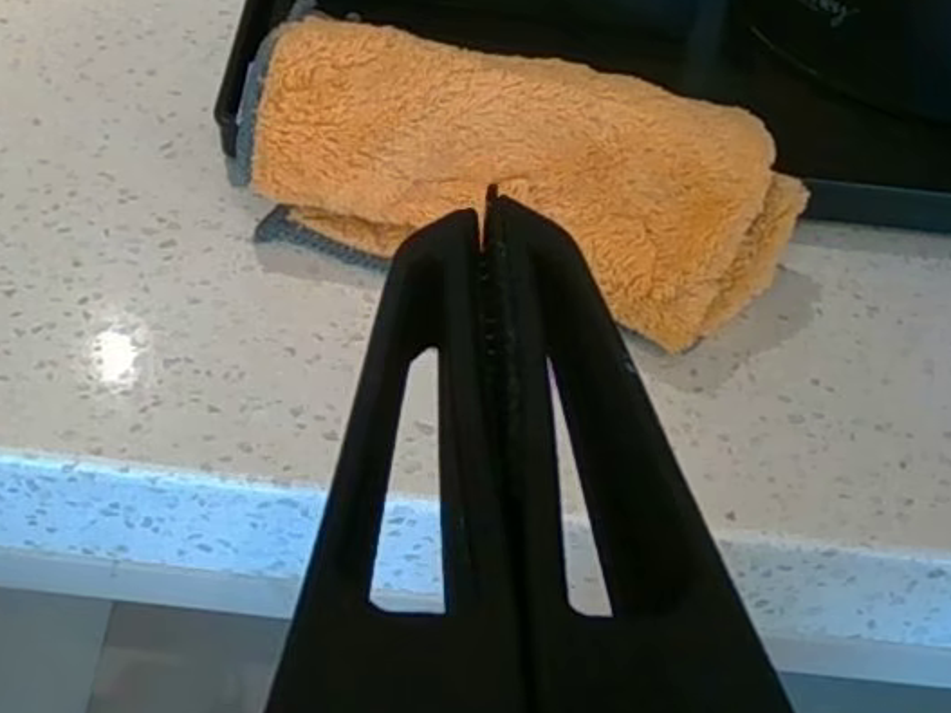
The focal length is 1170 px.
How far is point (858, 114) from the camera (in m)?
0.41
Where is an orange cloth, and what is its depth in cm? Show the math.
Location: (405, 120)
Endpoints: (262, 87), (780, 254)
Apparent span = √((780 - 262)² + (254 - 87)²) = 544 px
Real span ≈ 15.2 cm
Depth = focal length · real span / apparent span = 1170 · 15.2 / 544 = 32.7 cm
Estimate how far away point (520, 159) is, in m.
0.32
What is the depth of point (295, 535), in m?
0.29
